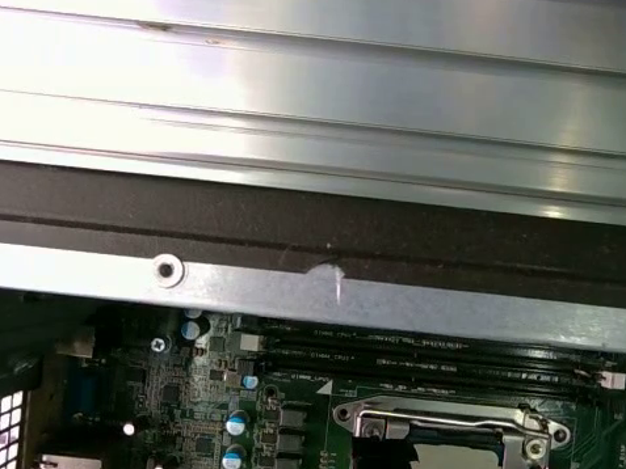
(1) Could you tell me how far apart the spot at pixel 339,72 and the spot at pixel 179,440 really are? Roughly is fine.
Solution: 19 centimeters
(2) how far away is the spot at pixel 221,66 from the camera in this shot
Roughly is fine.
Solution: 26 centimeters
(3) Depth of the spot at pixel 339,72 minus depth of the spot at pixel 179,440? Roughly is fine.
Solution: 3 centimeters
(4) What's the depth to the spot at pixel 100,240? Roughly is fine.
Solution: 8 centimeters
